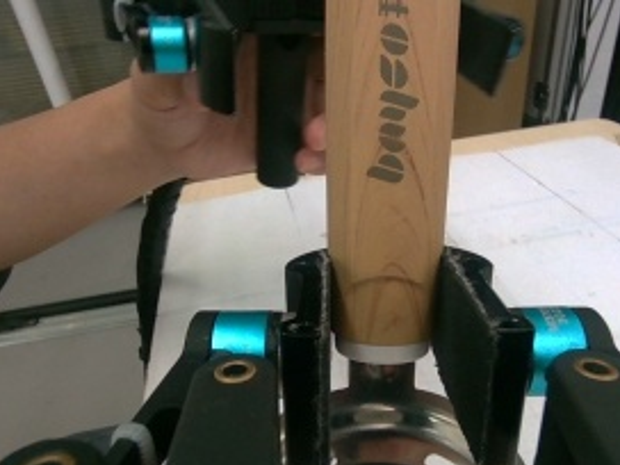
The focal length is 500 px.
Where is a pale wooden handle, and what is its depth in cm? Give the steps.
Pixel: (390, 37)
Edge pixels: (329, 182), (445, 182)
Apparent size = 445 − 329 = 116 px
Real size ≈ 2.2 cm
Distance from the camera = focal length × real size / apparent size = 500 × 2.2 / 116 = 9.5 cm
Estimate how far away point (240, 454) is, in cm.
5.2
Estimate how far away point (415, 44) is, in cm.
8.7
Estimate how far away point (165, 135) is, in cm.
24.8
